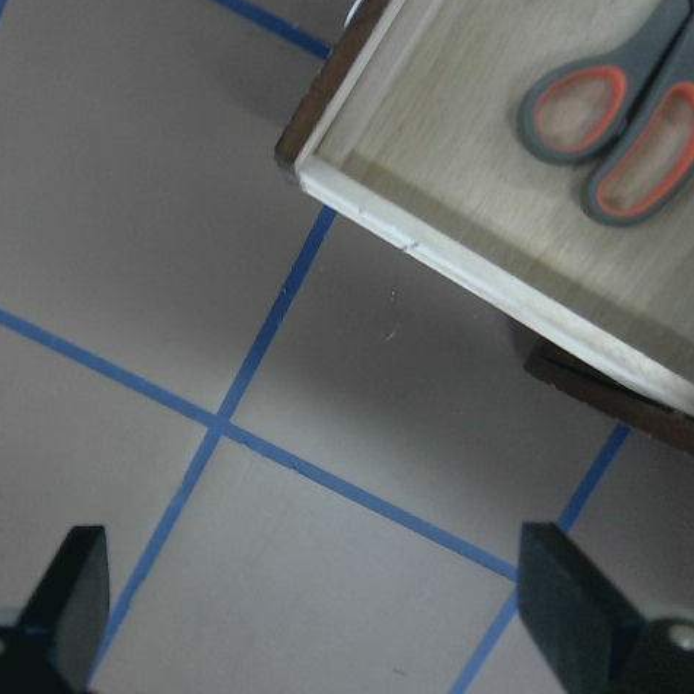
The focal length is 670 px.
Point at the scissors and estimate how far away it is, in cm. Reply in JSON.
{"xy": [639, 102], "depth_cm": 29.0}
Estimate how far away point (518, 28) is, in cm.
29.9
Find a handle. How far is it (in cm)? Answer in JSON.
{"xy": [575, 111], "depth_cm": 29.5}
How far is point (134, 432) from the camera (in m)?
0.448
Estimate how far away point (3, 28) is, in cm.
41.9
